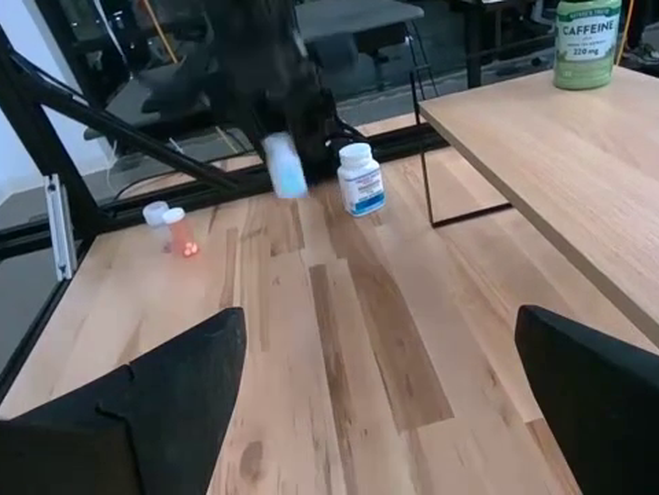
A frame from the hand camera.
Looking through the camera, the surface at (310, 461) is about 315 mm away.
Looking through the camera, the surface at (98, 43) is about 3296 mm away.
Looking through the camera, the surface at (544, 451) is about 283 mm away.
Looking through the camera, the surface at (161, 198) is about 715 mm away.
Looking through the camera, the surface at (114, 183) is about 820 mm away.
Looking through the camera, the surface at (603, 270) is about 206 mm away.
